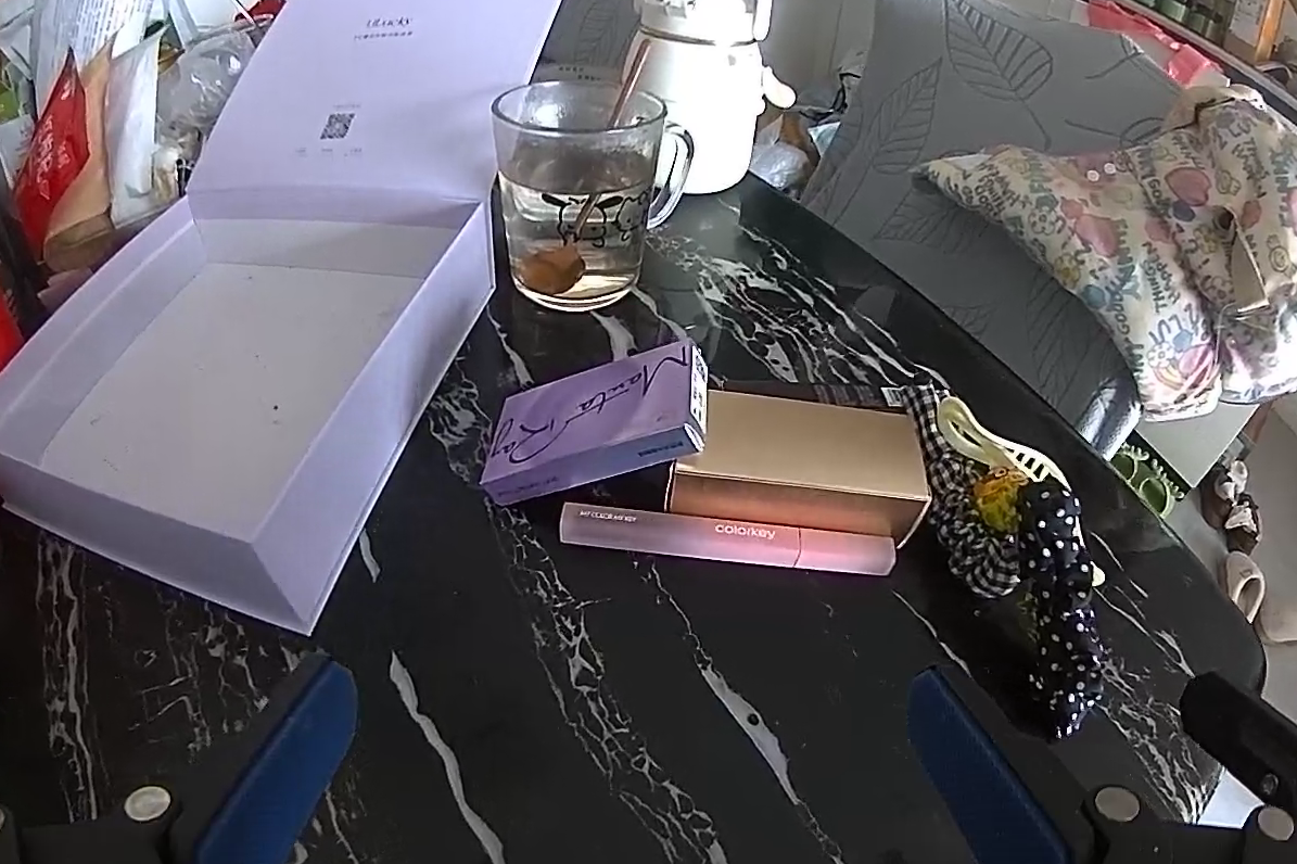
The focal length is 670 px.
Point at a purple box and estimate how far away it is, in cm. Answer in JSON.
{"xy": [624, 415], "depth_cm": 24.3}
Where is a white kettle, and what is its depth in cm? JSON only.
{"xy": [702, 23], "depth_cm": 35.7}
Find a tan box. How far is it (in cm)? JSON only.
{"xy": [780, 459], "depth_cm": 24.4}
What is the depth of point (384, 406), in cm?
25.8
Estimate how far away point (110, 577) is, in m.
0.229
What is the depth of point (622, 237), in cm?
32.2
